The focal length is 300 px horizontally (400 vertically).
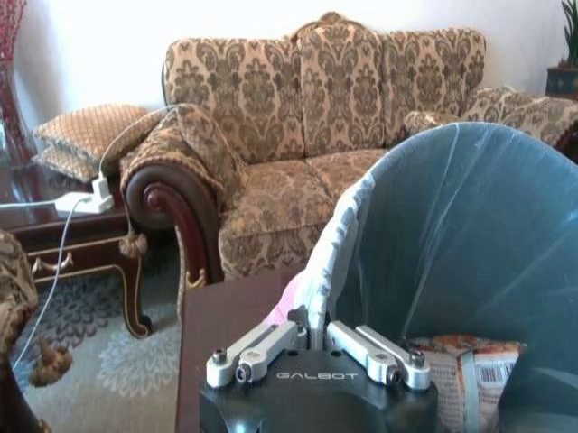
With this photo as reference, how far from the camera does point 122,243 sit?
3.861 ft

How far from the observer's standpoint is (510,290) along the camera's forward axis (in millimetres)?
260

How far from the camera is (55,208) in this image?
1.215 metres

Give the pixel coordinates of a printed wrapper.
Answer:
(465, 379)

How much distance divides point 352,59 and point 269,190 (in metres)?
0.875

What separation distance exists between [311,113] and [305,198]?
59.3 cm

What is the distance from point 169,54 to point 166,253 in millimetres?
857

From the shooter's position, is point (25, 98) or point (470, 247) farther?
point (25, 98)

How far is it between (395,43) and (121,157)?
163.7cm

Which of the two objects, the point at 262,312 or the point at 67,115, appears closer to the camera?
the point at 262,312

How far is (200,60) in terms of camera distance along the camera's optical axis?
1577 mm

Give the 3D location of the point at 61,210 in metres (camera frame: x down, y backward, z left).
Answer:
(-0.025, -1.185, 0.933)

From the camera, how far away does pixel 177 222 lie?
1167 millimetres

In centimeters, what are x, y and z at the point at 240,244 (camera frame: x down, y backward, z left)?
(7.7, -121.1, 21.1)

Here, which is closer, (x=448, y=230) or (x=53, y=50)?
(x=448, y=230)

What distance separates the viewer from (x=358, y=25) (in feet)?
6.108

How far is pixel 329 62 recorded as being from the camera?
5.742 ft

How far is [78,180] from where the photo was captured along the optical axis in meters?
1.414
